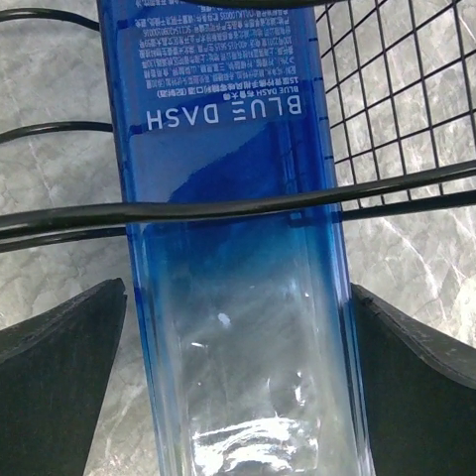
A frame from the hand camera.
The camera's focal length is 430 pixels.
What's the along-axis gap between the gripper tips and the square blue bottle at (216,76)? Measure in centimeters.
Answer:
Around 2.6 centimeters
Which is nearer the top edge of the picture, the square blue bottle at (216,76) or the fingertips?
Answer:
The square blue bottle at (216,76)
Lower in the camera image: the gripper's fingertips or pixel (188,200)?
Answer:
The gripper's fingertips
